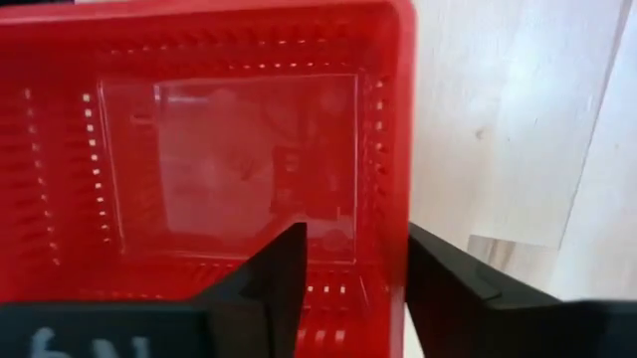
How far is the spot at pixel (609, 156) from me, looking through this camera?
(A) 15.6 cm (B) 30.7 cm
A
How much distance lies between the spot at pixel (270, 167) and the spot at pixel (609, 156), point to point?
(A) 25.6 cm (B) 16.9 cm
B
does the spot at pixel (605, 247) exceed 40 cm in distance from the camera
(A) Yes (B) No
B
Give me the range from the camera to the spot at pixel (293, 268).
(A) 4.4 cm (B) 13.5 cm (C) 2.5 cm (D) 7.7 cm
D
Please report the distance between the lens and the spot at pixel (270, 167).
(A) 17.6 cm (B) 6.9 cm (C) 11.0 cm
A
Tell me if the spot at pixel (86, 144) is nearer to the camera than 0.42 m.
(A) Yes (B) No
A
